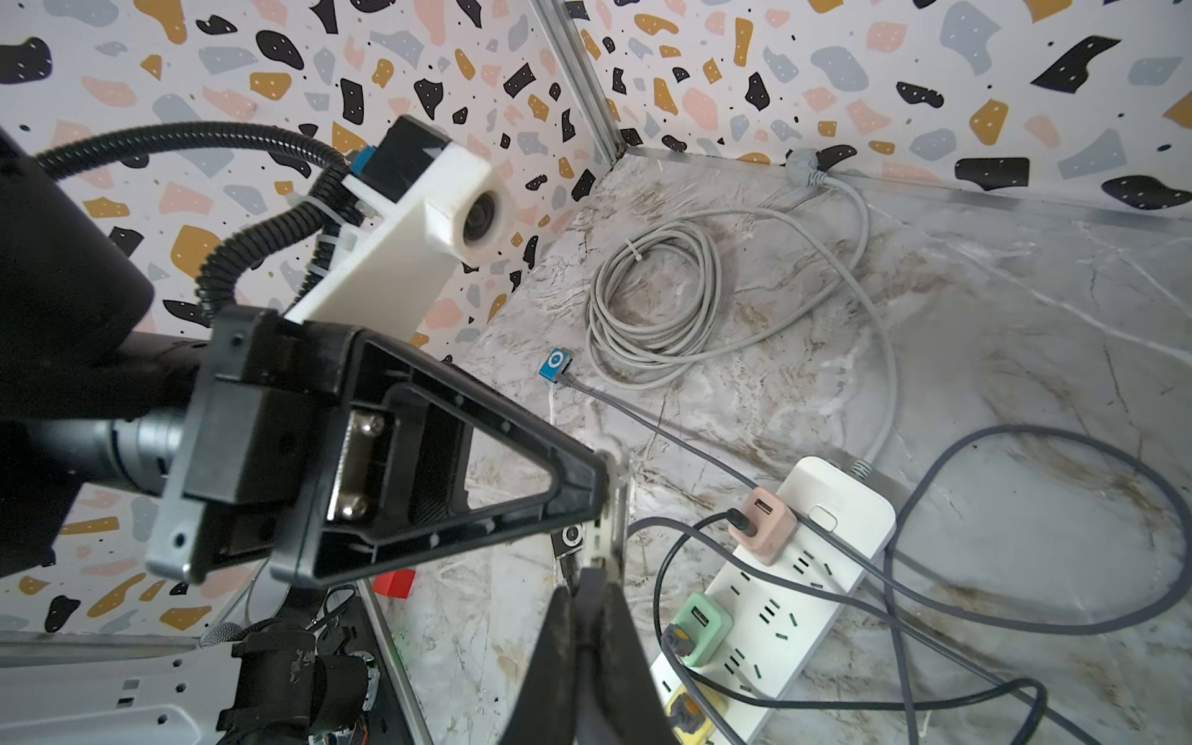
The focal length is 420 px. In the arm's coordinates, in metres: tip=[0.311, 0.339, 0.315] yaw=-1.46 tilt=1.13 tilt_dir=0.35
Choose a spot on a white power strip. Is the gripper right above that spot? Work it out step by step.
White power strip: pixel (784, 622)
Where the gripper would land: (762, 662)
Gap right in the picture ≈ 0.020 m
Gap up in the picture ≈ 0.023 m
Picture right, in the arm's axes = (cos(yaw), sin(yaw)) = (cos(-1.46), sin(-1.46)) = (0.111, -0.994)
Picture up, in the arm's axes = (-sin(yaw), cos(yaw)) = (0.994, 0.111)
Move = gap right · picture right + gap up · picture up = 0.020 · (0.111, -0.994) + 0.023 · (0.994, 0.111) = (0.025, -0.017) m
Target = tip + move = (0.311, 0.339) + (0.025, -0.017) = (0.336, 0.322) m
Length of the move = √(0.025² + (-0.017)²) = 0.030 m
Lined up (within 0.02 m)? 0.030 ≥ 0.02, so no
